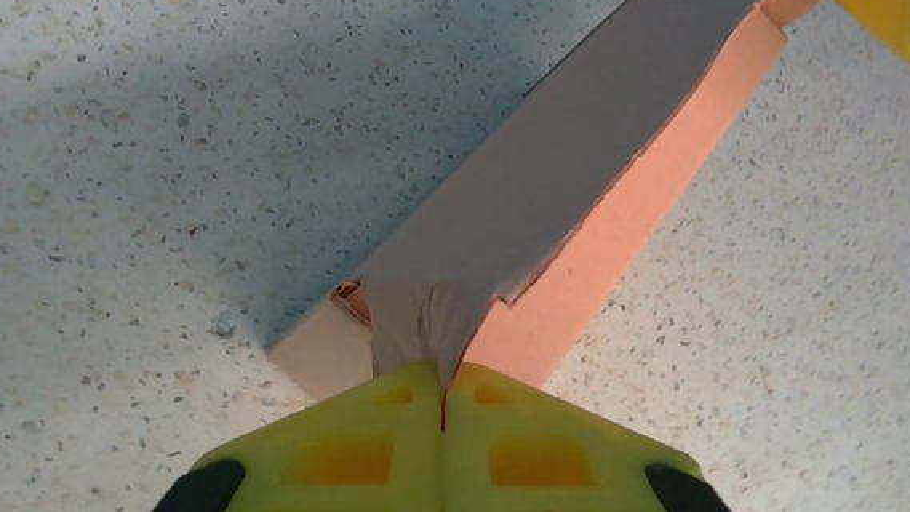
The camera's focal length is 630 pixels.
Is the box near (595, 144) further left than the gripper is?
nope

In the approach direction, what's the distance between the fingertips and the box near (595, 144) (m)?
0.050 metres

